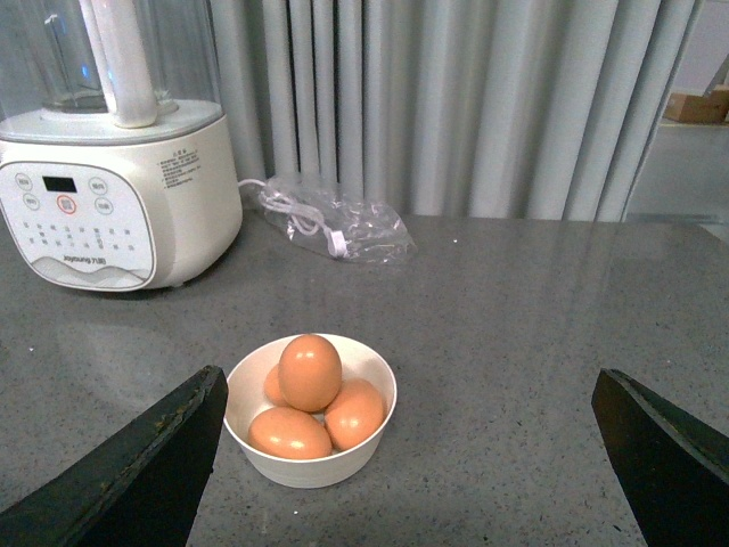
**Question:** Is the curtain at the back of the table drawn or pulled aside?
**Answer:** The curtain is drawn, hanging in folds behind the table.

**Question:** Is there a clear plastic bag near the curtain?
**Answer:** Yes, there is.

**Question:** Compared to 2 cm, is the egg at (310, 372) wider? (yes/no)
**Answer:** yes

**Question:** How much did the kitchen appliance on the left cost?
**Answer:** The photo can't show its price.

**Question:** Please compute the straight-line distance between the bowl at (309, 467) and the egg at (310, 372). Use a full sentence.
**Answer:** A string stretched from the bowl at (309, 467) to the egg at (310, 372) would measure 5.8 cm.

